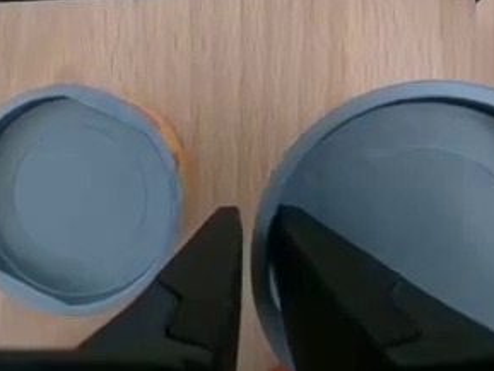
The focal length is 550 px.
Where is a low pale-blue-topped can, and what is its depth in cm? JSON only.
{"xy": [72, 217], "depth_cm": 15.3}
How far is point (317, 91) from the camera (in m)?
0.179
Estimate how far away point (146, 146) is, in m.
0.151
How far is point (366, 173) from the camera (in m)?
0.100
